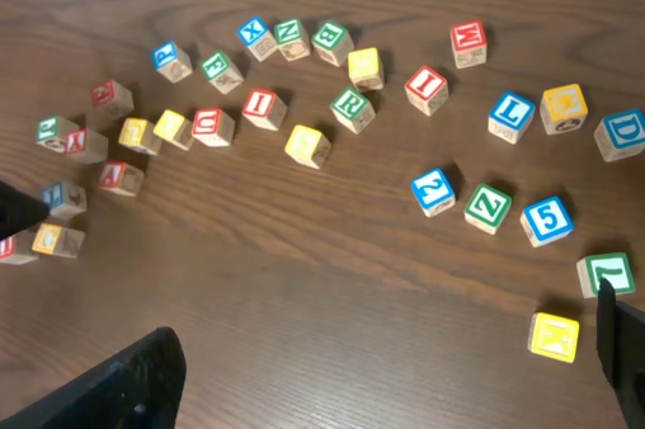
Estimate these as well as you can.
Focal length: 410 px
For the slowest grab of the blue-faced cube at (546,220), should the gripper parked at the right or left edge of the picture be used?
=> left
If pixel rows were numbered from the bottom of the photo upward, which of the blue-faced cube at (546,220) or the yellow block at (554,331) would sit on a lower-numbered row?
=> the yellow block
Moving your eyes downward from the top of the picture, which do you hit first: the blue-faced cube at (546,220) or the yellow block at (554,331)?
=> the blue-faced cube
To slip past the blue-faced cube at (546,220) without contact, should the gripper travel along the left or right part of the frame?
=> left
